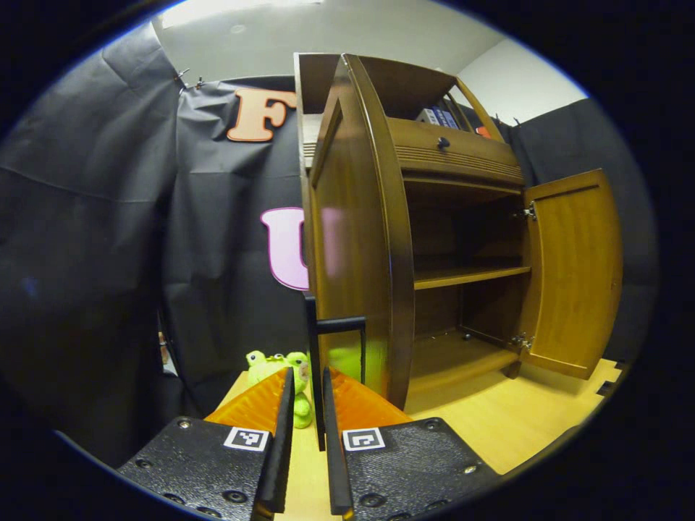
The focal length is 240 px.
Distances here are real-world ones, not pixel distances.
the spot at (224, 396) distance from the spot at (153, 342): 33 cm.
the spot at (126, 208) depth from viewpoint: 30 cm.
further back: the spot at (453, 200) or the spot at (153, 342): The spot at (453, 200).
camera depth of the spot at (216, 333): 60 cm.
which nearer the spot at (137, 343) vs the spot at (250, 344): The spot at (137, 343).
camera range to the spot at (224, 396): 55 cm.
